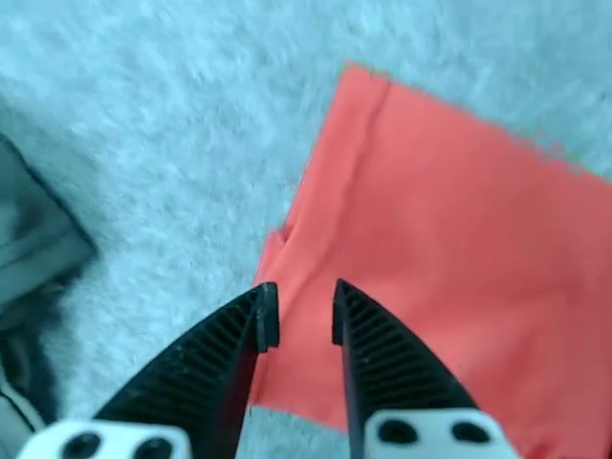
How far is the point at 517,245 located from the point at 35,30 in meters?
0.208

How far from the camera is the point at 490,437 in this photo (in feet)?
0.246

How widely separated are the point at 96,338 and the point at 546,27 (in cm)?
21.3

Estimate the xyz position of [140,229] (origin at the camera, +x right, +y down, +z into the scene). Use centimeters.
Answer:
(-6.1, 0.2, 17.0)

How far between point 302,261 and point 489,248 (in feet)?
0.269

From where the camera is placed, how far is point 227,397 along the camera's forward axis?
3.51 inches

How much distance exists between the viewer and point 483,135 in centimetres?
17.6

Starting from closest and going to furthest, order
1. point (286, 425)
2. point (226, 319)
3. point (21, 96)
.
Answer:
point (226, 319), point (21, 96), point (286, 425)

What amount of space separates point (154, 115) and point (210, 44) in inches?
1.31

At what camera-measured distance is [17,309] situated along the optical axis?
0.576 feet

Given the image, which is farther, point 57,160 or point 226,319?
point 57,160

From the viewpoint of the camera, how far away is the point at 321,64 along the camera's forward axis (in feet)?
0.530

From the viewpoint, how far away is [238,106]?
0.163m

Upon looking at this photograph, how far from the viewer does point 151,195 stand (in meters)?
0.168

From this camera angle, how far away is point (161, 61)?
15.9 cm

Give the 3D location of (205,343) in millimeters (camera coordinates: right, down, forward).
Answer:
(-21, 28, 101)

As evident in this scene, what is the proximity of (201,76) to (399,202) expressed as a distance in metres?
0.093

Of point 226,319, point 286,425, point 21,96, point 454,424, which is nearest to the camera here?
point 454,424

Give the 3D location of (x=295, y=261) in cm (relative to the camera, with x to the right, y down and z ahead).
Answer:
(0.0, 1.5, 17.7)

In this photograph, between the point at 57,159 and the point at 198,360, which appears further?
the point at 57,159

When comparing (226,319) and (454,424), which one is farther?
(226,319)

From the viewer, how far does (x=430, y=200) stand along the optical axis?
0.600 feet
